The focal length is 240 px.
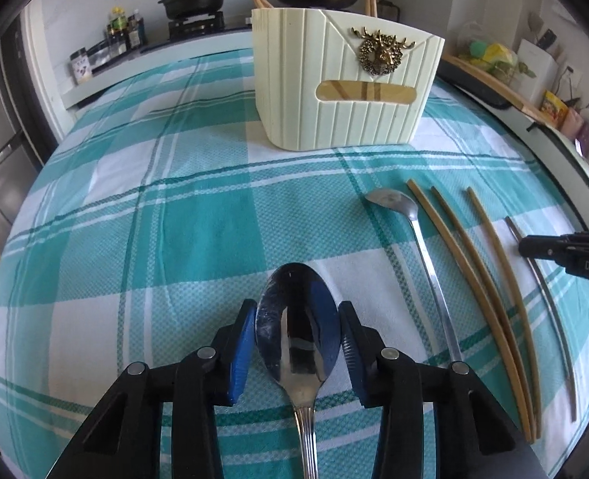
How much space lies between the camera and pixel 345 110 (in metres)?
0.175

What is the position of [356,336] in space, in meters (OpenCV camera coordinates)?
(0.025, 0.038, 0.088)

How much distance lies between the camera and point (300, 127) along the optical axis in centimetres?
18.2

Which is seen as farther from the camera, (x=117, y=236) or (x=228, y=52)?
(x=228, y=52)

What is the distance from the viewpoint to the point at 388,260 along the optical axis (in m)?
0.142

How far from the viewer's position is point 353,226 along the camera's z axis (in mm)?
156

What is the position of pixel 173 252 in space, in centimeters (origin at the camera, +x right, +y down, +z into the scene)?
(-7.7, 0.8, 14.1)

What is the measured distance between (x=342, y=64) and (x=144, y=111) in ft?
0.970

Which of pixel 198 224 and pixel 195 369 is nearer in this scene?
pixel 195 369

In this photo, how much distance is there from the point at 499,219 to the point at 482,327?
0.391 ft

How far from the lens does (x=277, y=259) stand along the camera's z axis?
0.463 ft

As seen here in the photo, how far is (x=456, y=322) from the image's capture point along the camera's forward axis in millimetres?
117

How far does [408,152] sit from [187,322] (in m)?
0.235

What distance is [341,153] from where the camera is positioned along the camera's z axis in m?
0.202

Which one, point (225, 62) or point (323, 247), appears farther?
point (225, 62)

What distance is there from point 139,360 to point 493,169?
38.7 cm

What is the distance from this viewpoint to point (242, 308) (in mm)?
107

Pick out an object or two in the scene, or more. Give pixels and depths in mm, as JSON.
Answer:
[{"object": "big spoon", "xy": [298, 332], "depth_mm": 101}]
